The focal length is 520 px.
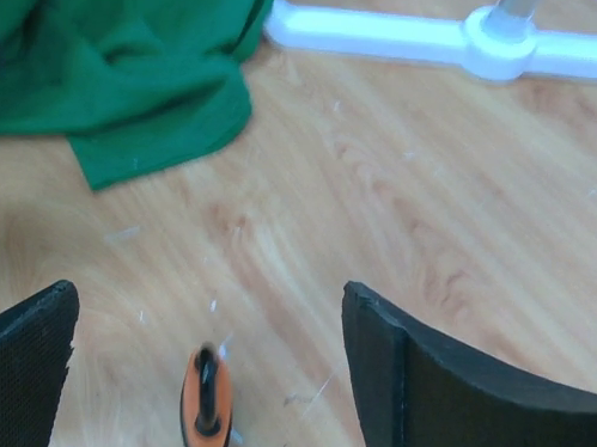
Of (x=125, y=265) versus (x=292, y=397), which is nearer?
(x=292, y=397)

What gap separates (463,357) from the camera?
0.09 metres

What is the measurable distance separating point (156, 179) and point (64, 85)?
0.294ft

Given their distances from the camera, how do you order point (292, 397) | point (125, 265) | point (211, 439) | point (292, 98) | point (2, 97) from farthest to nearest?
point (292, 98)
point (2, 97)
point (125, 265)
point (292, 397)
point (211, 439)

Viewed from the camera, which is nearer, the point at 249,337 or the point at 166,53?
the point at 249,337

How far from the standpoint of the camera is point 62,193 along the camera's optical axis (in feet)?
1.01

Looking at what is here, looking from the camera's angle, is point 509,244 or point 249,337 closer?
point 249,337

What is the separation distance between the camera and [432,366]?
88 mm

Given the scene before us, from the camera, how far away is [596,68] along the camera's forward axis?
1.434 ft

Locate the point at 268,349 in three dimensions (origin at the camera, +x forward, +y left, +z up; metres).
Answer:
(0.277, 0.017, -0.068)

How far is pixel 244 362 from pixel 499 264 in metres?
0.17

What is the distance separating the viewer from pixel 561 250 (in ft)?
1.13

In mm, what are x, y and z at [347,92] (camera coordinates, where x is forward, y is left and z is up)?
(393, -35, 98)

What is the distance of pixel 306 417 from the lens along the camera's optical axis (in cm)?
26.1

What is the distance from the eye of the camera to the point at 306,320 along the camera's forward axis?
0.948 feet

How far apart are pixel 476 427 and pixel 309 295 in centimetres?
22.8

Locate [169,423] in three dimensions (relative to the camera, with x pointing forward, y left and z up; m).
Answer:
(0.247, 0.064, -0.099)

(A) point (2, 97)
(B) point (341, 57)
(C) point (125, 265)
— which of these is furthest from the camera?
(B) point (341, 57)

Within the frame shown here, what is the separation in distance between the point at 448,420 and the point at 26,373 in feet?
0.27

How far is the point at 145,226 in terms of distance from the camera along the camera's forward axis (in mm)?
304

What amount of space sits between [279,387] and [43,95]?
24.1 cm

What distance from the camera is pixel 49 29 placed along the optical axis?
329 mm

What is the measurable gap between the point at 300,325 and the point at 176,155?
0.14 metres
